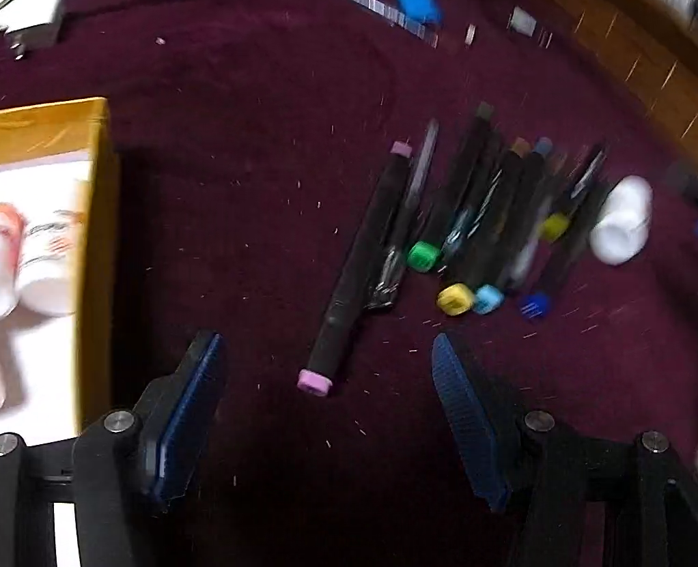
Measured from the camera, the spot at x=508, y=353 is 19.3 centimeters away.
In the comparison between the gold box near x=94, y=219 and the maroon tabletop near x=248, y=110, the closer to the camera is the gold box.
The camera sees the pink-capped marker near x=357, y=270 at a depth of 18.6 centimeters.
Compared with the spot at x=30, y=257, the spot at x=165, y=151 is farther from the lens by 8.1 centimeters.
Relative to the camera, the spot at x=681, y=343 is deeper than the spot at x=371, y=453 by 6.1 centimeters.
The image puts the spot at x=252, y=415 at a depth of 15.6 centimeters.
